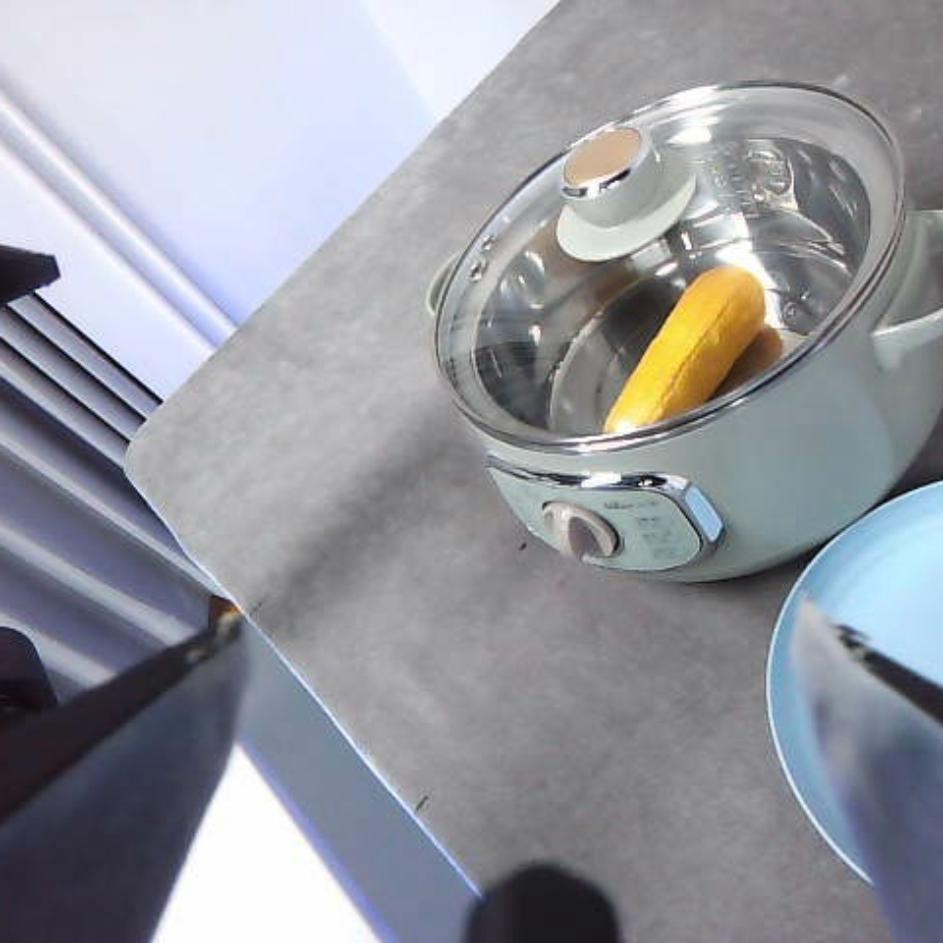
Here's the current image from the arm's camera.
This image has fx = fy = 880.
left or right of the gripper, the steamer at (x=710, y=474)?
right
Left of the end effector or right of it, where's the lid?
right
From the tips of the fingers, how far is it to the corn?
about 343mm
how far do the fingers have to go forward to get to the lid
about 417mm
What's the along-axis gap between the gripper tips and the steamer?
about 240mm
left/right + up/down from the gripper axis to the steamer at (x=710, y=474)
right by 79mm and down by 68mm
